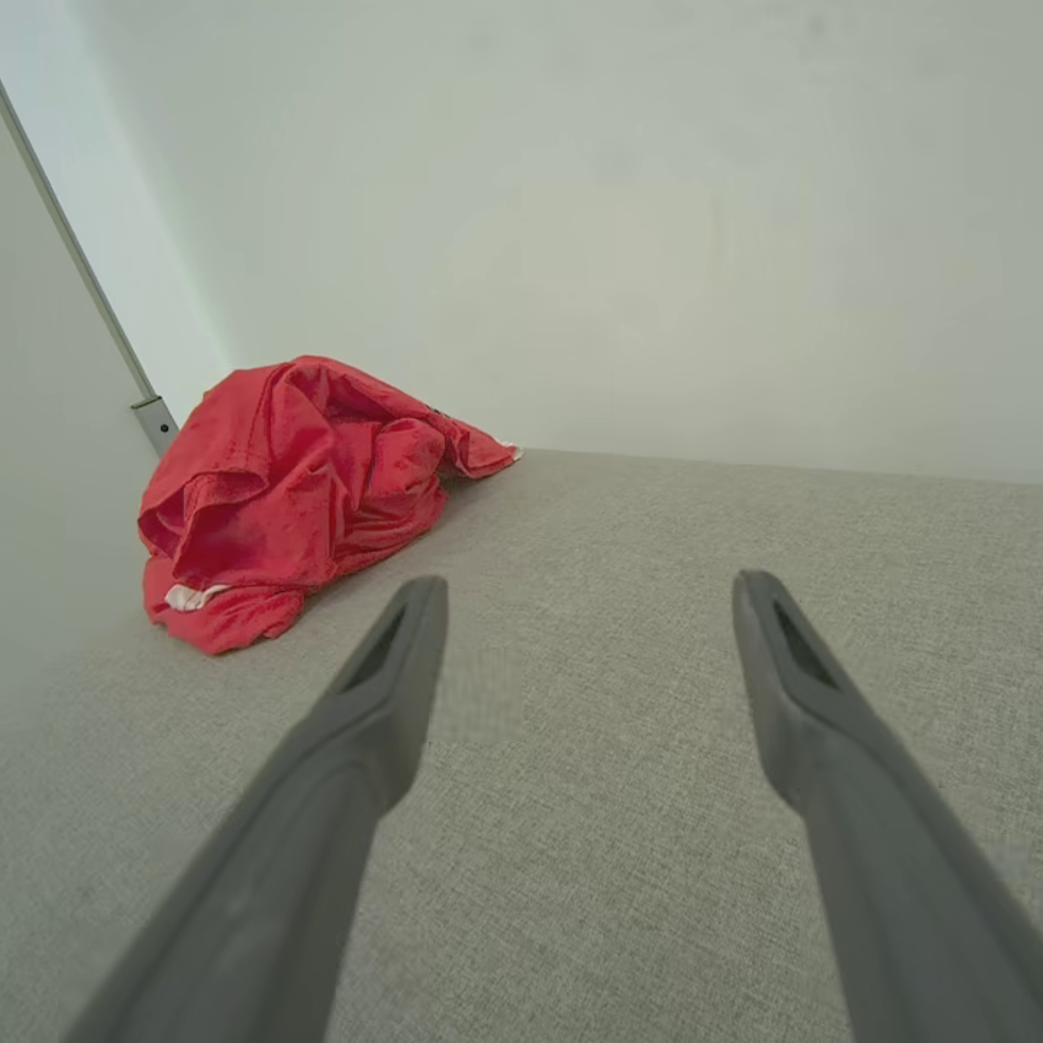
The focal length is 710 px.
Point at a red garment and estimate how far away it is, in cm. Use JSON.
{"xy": [296, 490], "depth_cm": 37.3}
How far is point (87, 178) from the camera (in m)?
0.967
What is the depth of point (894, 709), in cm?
23.7
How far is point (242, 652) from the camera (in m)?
0.376
